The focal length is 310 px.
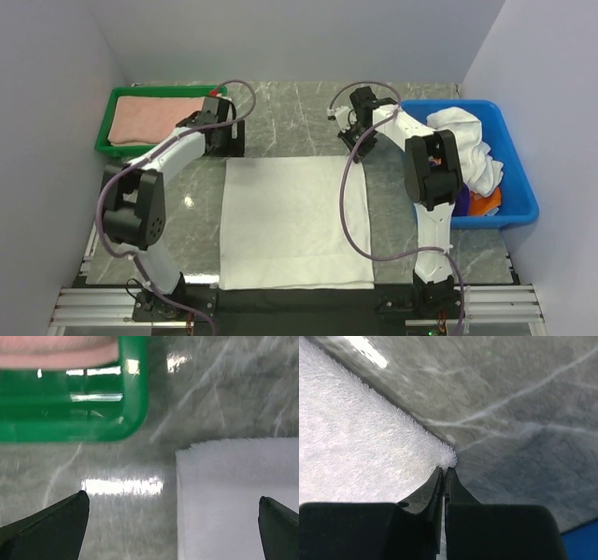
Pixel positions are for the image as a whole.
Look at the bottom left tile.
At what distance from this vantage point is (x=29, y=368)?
0.685ft

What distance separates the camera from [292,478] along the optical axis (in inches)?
7.95

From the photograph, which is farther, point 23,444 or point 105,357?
point 23,444

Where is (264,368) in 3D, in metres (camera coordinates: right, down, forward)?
(0.072, -0.050, 0.190)

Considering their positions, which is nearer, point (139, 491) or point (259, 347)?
point (259, 347)

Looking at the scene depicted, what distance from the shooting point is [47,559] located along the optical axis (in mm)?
109

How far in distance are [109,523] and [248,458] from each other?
11.1 centimetres

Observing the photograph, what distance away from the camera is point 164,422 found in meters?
0.21

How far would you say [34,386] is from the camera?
21.1 cm

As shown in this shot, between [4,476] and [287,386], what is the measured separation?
206 mm

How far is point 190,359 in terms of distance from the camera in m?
0.20

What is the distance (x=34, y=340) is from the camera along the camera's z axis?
178 millimetres

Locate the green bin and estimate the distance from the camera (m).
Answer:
(36, 424), 0.153 m

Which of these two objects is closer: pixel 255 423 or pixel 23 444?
pixel 255 423

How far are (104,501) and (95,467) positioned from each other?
0.03 meters

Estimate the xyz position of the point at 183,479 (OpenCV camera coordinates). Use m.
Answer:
(0.024, 0.022, 0.214)

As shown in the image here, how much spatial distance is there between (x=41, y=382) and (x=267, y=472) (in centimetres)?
16.2

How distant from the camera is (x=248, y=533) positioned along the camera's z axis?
0.705 feet
